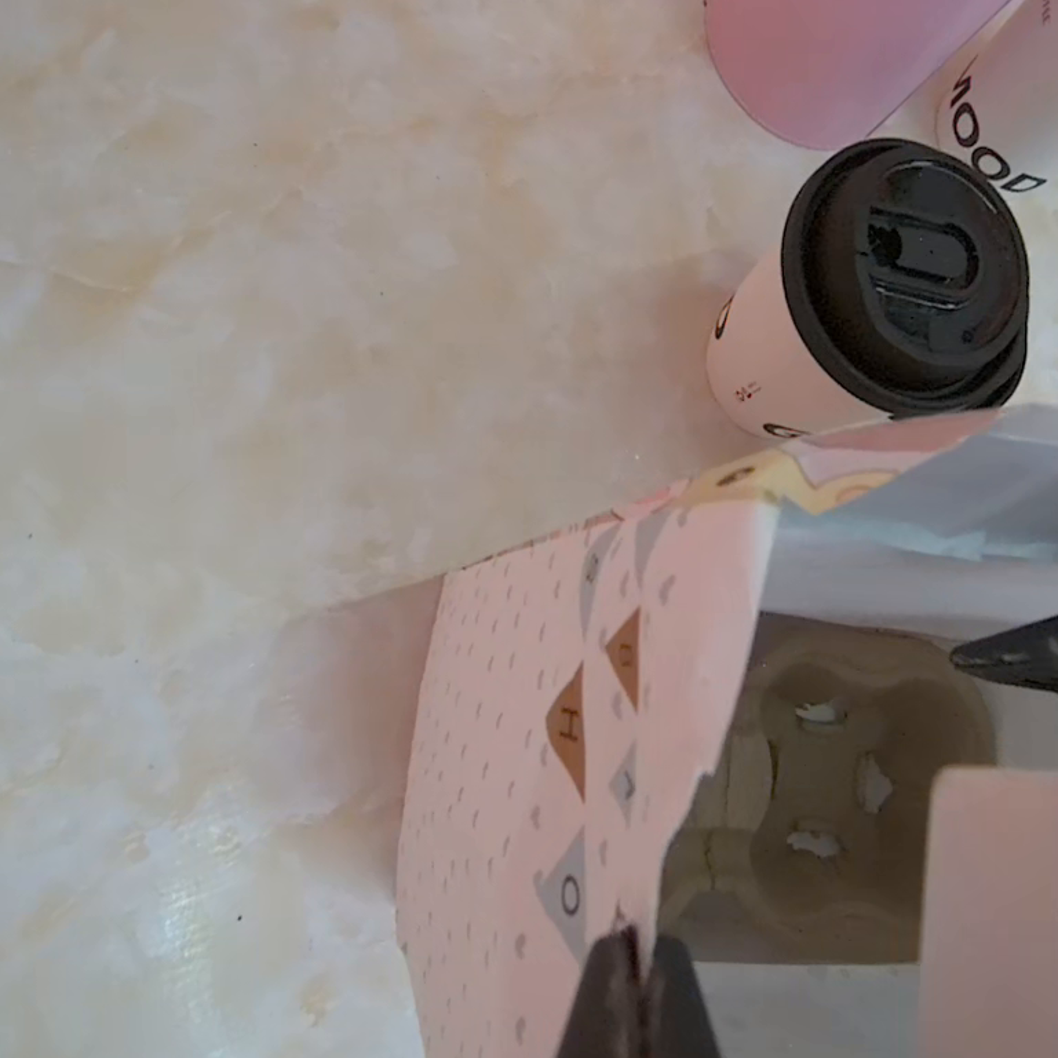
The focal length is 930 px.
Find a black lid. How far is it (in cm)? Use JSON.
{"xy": [908, 276], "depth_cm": 29.2}
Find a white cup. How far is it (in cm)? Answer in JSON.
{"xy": [1036, 109], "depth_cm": 40.1}
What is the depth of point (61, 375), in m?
0.325
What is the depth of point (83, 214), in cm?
33.6
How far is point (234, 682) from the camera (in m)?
0.323
